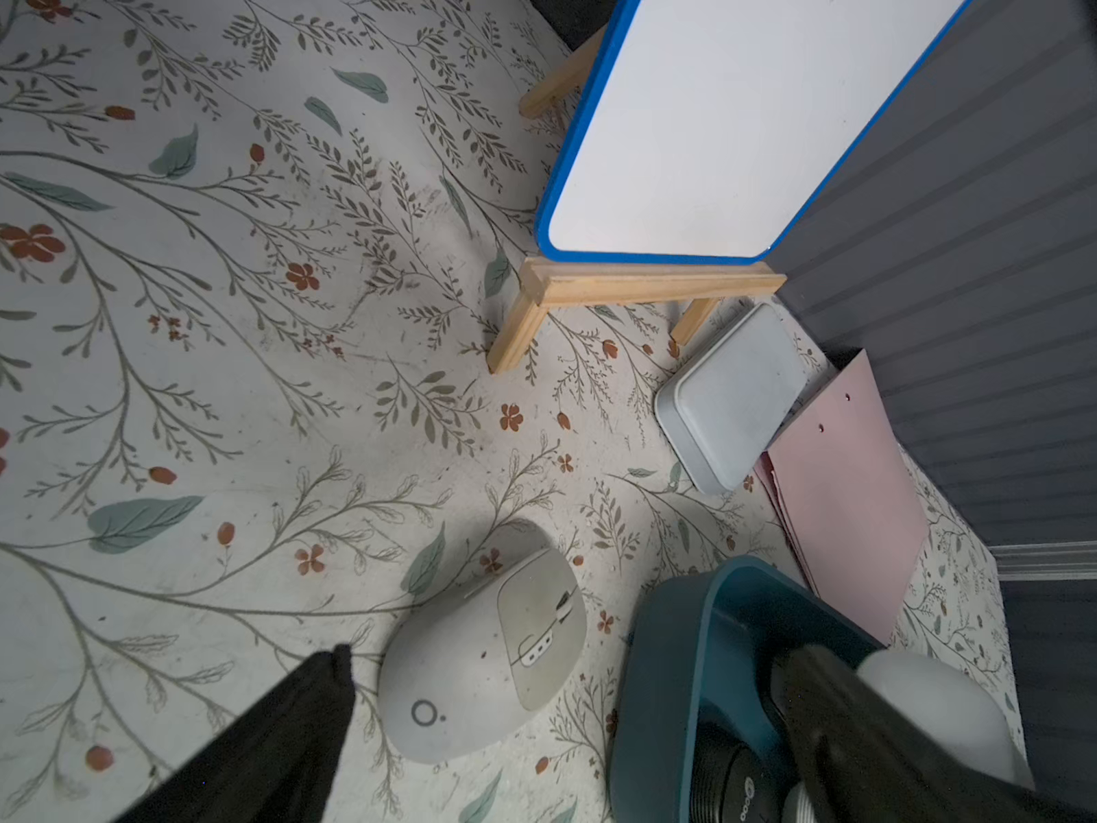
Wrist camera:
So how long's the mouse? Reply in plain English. close to 10.3 cm
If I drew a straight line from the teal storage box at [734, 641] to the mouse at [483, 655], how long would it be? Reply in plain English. Approximately 21.9 cm.
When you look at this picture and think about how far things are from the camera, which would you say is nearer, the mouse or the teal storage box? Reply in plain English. The mouse sits closer.
